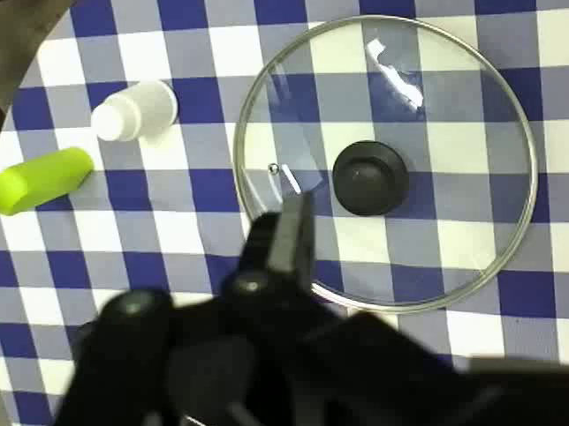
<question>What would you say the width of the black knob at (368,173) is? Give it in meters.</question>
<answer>About 0.056 m</answer>
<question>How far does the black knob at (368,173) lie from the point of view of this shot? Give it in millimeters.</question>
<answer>About 465 mm</answer>
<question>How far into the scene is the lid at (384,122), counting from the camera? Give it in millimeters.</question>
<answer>About 511 mm</answer>
